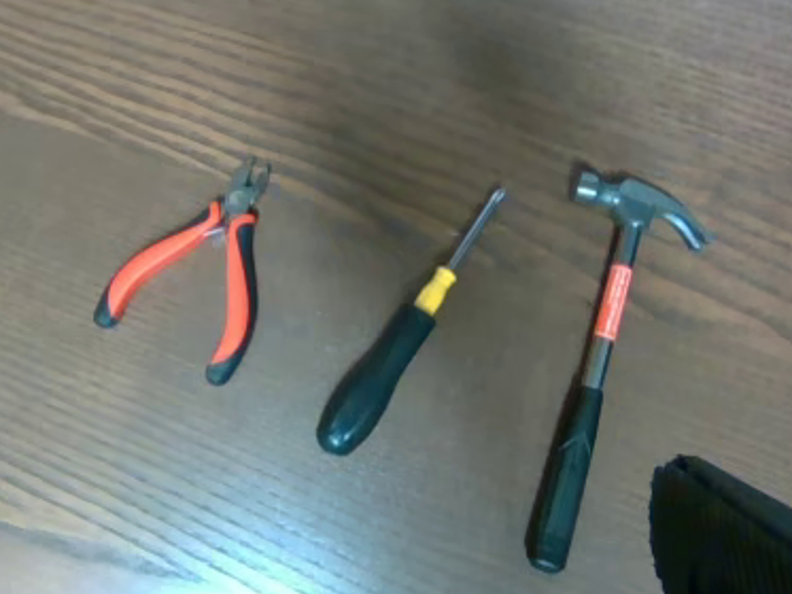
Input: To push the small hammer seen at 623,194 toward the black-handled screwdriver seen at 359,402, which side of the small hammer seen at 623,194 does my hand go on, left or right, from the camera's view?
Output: Right.
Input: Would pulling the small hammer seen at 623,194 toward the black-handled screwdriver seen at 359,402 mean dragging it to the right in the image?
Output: No.
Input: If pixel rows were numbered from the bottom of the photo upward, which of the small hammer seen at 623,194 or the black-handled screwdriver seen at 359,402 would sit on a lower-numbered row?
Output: The black-handled screwdriver.
